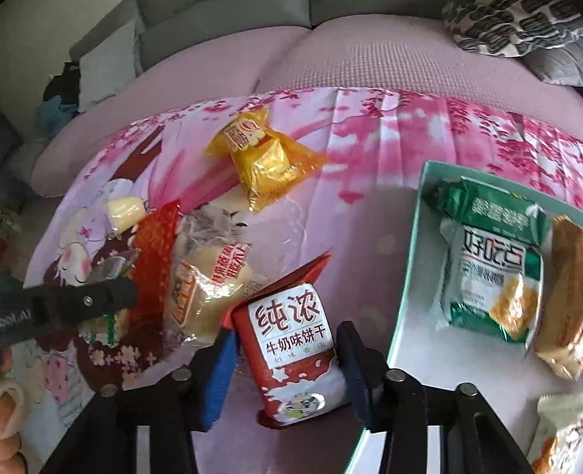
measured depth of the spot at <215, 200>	212 mm
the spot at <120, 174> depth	281 mm
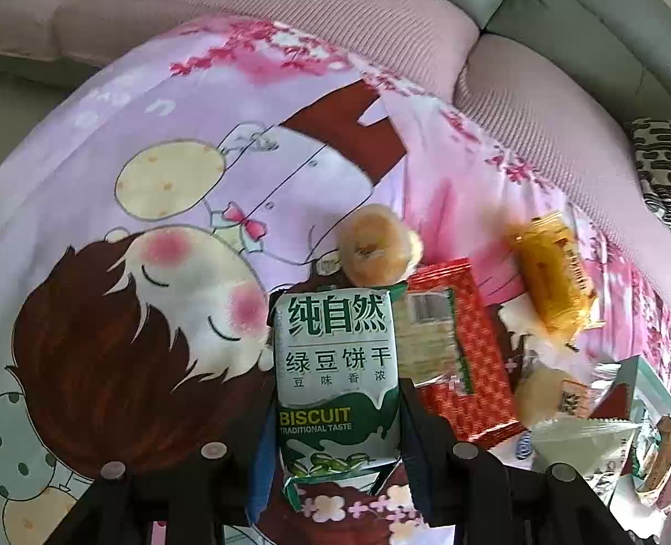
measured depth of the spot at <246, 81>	234 mm
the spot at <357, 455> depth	95 mm
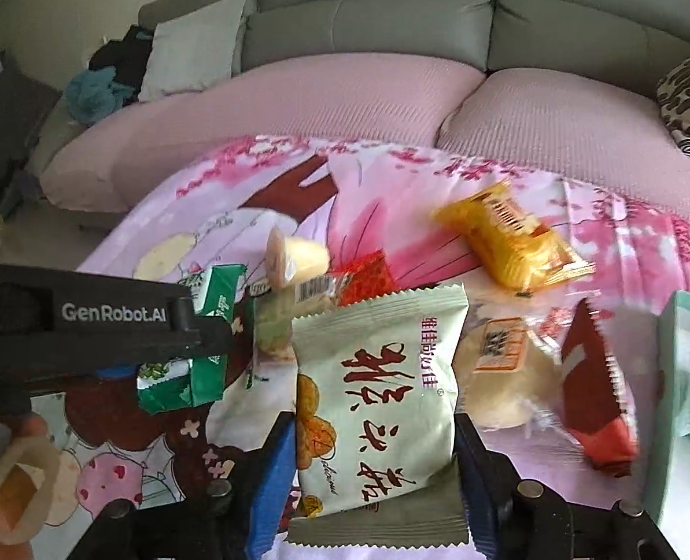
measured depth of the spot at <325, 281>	215 mm
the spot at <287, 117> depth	546 mm
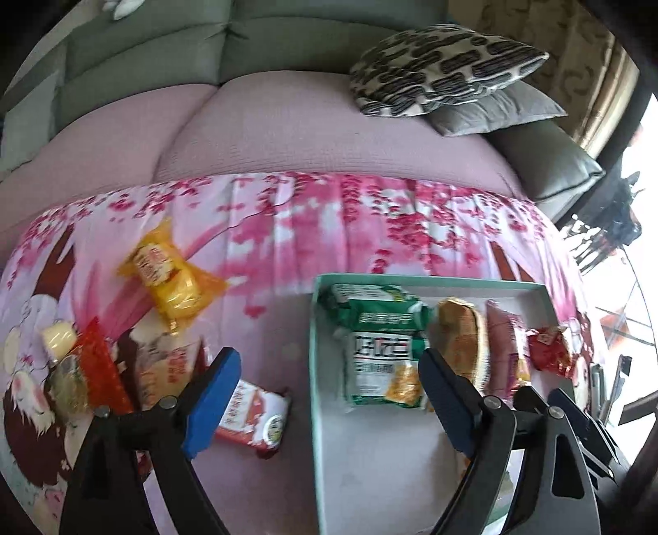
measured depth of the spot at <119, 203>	236 mm
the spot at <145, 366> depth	162 mm
